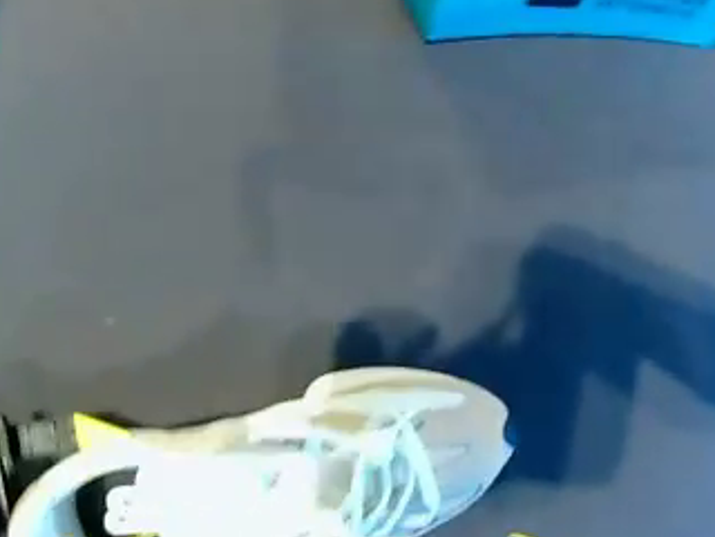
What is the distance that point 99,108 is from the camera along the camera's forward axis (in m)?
0.330

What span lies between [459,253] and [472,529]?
0.189m

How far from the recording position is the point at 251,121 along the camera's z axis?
331 millimetres

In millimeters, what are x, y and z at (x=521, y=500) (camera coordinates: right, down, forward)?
(117, 155, 284)

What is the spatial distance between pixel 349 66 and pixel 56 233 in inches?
10.05

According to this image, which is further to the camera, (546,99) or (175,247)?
(546,99)

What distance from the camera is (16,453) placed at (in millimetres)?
223

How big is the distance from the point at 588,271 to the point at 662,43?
0.301 m

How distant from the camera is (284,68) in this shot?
1.123 ft

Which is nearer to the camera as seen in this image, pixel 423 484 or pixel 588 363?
pixel 423 484

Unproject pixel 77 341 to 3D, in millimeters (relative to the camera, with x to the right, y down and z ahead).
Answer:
(-200, 43, 291)

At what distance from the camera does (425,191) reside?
0.326 meters

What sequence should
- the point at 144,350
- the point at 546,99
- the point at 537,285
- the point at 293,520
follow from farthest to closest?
the point at 546,99 > the point at 537,285 > the point at 144,350 > the point at 293,520

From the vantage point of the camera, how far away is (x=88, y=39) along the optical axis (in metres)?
0.347

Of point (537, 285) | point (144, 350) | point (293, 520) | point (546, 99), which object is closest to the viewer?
point (293, 520)

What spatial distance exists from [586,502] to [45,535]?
1.167 ft

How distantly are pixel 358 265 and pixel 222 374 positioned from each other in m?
0.115

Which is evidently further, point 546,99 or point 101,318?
point 546,99

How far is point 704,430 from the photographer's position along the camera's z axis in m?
0.303

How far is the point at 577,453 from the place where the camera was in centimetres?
29.3

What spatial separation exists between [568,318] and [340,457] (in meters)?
0.200

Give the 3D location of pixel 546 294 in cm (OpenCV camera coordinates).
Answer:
(13.4, 1.4, 31.6)

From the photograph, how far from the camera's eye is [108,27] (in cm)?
34.9
